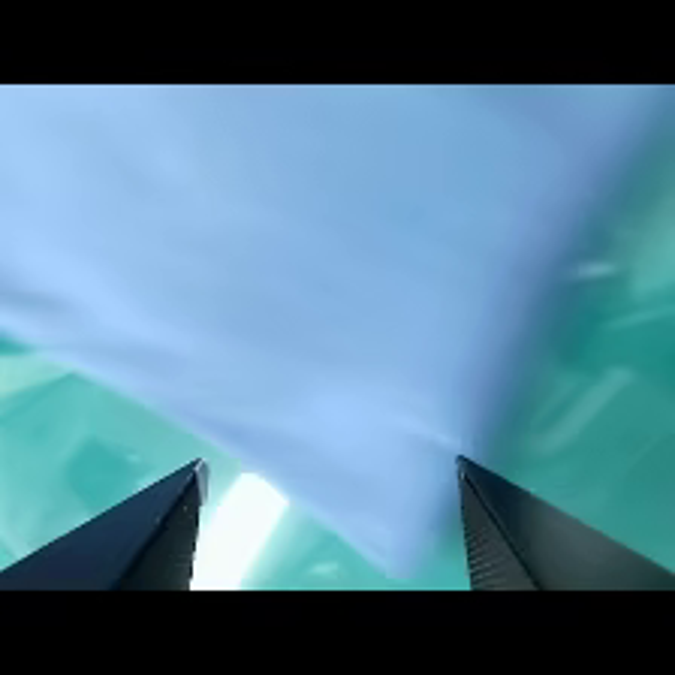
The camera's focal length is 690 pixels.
Comparing how far pixel [483, 164] and pixel [152, 501] are from the camera, the nearer is pixel [152, 501].
Pixel [574, 182] appears at a camera distance of eighteen centimetres.
The z-distance from the camera to pixel [534, 302] is twenty centimetres.
Relative to the camera, pixel [640, 191] sits at a depth of seventeen centimetres.
From the viewpoint of this photo, pixel [549, 257] is nineteen centimetres away.
The distance between the lens and pixel [534, 345] is twenty centimetres.
The estimated distance from pixel [574, 182] to pixel [534, 302] is three centimetres.
